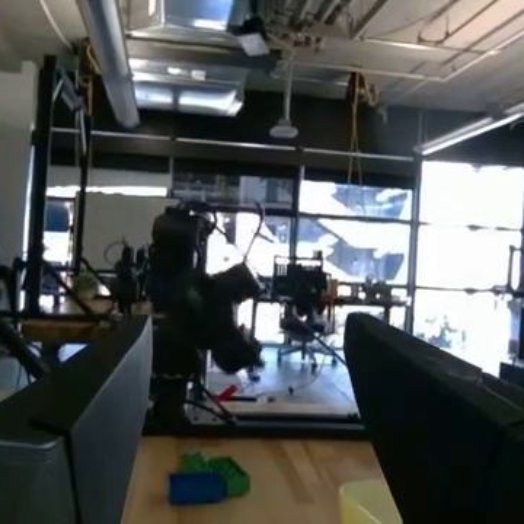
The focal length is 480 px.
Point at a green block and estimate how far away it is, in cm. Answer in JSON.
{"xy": [223, 465], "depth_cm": 61.7}
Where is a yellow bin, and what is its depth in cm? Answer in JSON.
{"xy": [371, 499], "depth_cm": 47.9}
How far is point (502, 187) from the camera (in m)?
4.872
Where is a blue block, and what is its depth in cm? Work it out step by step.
Location: (197, 488)
Edge pixels: (169, 488), (224, 488)
Size in the image = 224 - 169 = 55 px
Physical size ~ 6.6 cm
Distance from the camera = focal length * physical size / size in the image = 480 * 6.6 / 55 = 57.6 cm
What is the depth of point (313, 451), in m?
0.722
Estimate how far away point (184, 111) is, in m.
4.957
